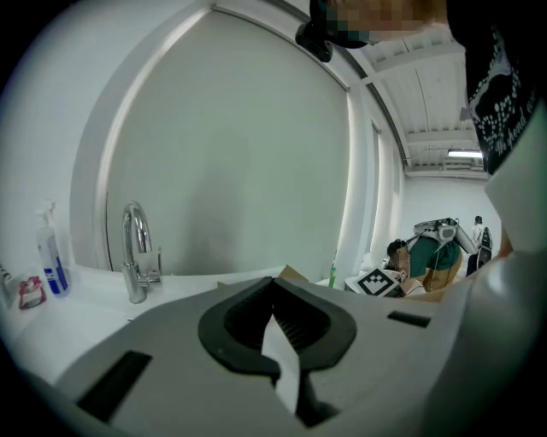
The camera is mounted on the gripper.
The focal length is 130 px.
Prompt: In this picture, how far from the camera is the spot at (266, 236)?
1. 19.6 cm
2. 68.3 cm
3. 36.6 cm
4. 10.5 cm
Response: 2. 68.3 cm

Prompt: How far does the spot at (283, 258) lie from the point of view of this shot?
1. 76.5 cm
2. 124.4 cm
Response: 1. 76.5 cm

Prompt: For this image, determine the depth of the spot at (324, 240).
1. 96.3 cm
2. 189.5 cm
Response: 1. 96.3 cm

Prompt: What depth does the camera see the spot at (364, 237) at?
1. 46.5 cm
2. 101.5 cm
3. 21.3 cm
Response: 2. 101.5 cm

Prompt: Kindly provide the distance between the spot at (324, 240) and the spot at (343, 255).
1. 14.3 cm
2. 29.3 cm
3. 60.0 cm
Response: 2. 29.3 cm

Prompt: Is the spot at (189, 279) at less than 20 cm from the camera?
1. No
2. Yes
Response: 1. No

